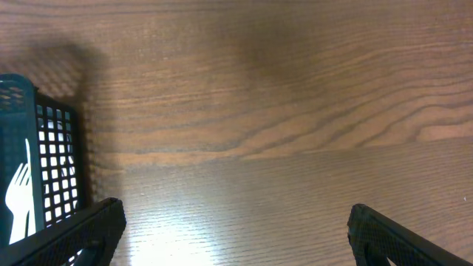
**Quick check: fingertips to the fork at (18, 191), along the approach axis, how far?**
~14.3 centimetres

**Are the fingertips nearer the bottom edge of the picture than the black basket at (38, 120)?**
Yes

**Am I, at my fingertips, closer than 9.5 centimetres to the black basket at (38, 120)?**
No

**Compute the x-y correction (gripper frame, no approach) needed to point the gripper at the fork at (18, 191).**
Left: 24.4 centimetres and down: 10.1 centimetres

